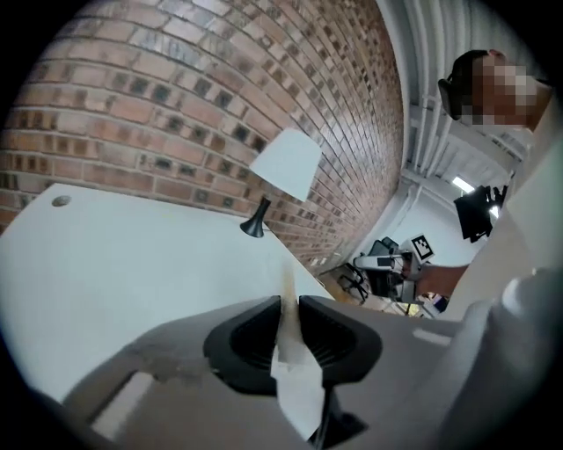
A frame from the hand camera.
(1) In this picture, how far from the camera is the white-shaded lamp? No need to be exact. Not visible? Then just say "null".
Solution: 340 millimeters.
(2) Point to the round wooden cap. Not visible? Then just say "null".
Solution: null
